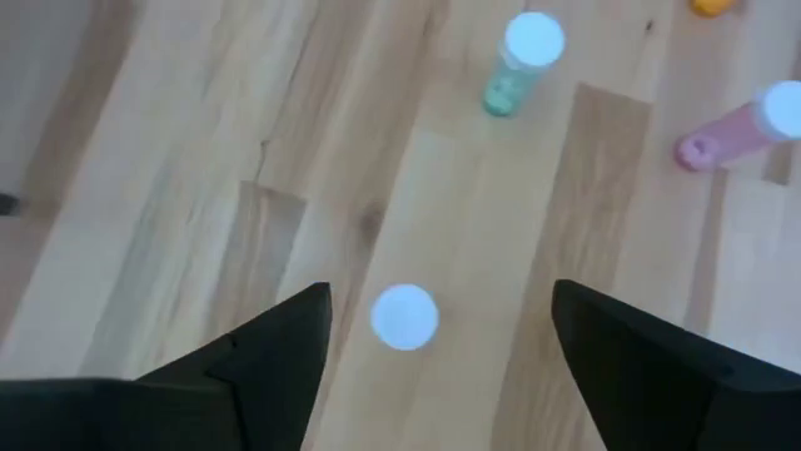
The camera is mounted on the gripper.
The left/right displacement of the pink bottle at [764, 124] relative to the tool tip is 15.2 centimeters right.
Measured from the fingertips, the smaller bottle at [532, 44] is 13.0 centimeters away.
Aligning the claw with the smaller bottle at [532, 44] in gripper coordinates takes 4.6 centimeters right and 7.1 centimeters up.
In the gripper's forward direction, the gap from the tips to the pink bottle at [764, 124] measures 9.1 centimeters.
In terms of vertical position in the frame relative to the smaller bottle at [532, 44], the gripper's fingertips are further down.
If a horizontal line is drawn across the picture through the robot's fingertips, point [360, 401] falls below it.
